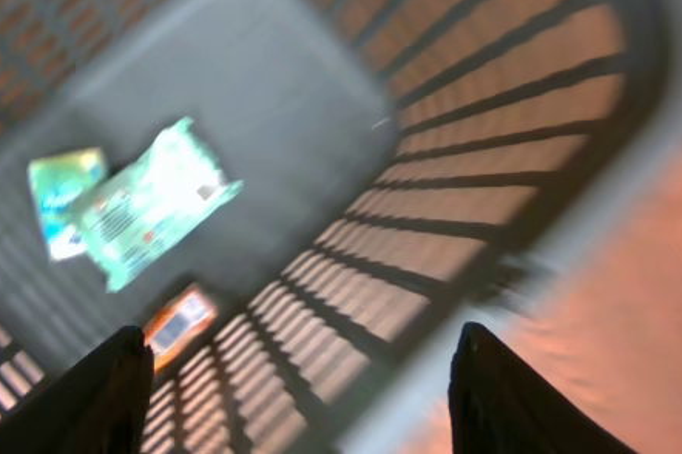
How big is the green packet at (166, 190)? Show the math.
Physical span ≈ 12.1 cm
Edges: (89, 253), (212, 153)
Span in pixels = √((212 − 89)² + (253 − 153)²) = 159 px
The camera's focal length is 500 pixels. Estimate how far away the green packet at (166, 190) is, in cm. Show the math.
Distance = focal length × physical span ÷ span in pixels = 500 × 12.1 ÷ 159 = 38.1 cm
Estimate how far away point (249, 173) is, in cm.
42.7
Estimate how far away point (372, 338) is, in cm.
22.1
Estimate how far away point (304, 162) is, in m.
0.434
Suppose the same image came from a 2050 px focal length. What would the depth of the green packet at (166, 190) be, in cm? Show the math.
Distance = focal length × physical span ÷ span in pixels = 2050 × 12.1 ÷ 159 = 156.0 cm
